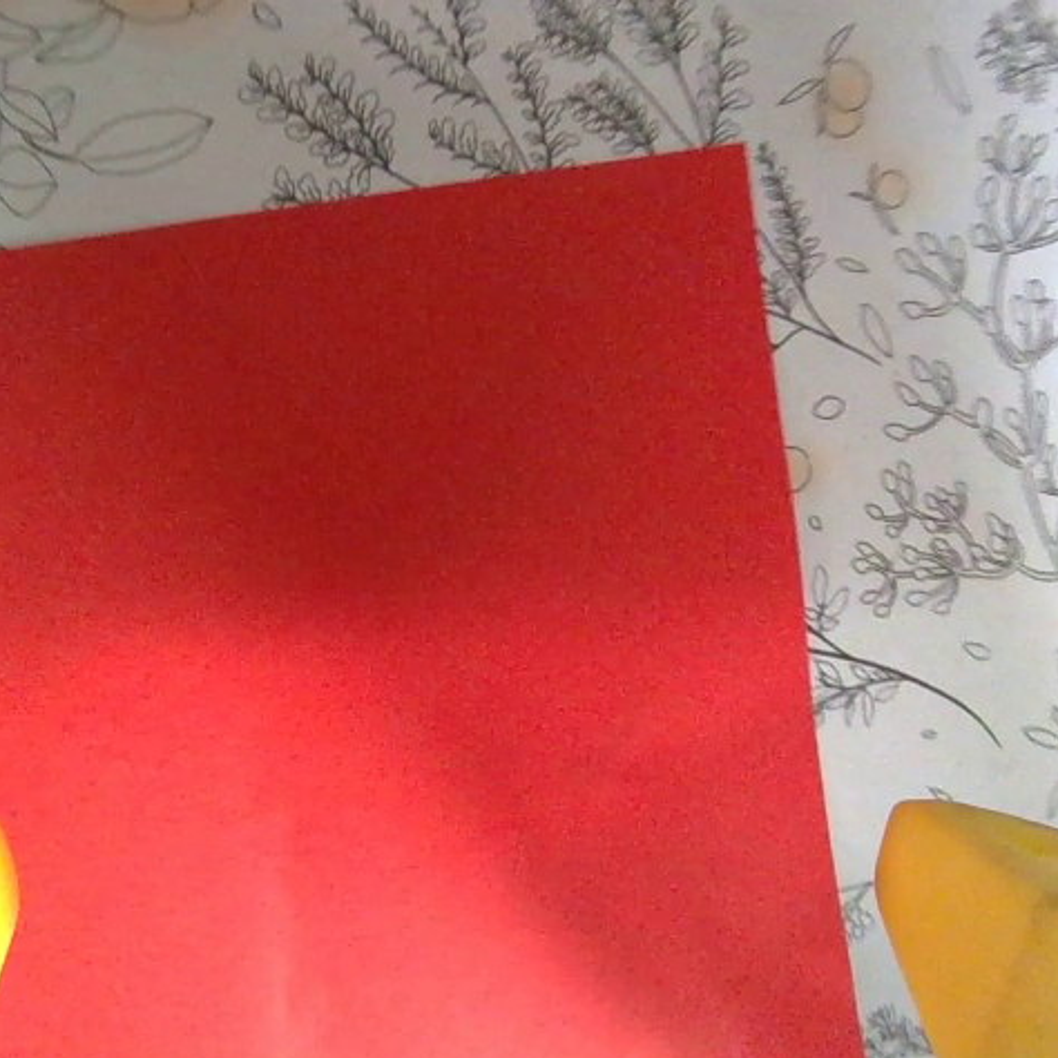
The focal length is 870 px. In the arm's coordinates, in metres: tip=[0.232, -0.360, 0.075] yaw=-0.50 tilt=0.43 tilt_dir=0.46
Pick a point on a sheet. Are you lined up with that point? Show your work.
Sheet: at (264, 579)
Spot straight below the gripper: (353, 703)
Offset right in the image ~ -0.015 m
Offset up in the image ~ 0.023 m
Image right, in the arm's axes = (cos(yaw), sin(yaw)) = (cos(-0.50), sin(-0.50)) = (0.878, -0.479)
Image up, in the arm's axes = (-sin(yaw), cos(yaw)) = (0.479, 0.878)
Move = offset right * image right + offset up * image up = -0.015 * (0.878, -0.479) + 0.023 * (0.479, 0.878) = (-0.002, 0.027) m
Goal = tip + move = (0.232, -0.360) + (-0.002, 0.027) = (0.230, -0.333) m
Distance to move = sqrt((-0.002)**2 + 0.027**2) = 0.027 m
Lined up (within 0.02 m)? 0.027 >= 0.02, so no
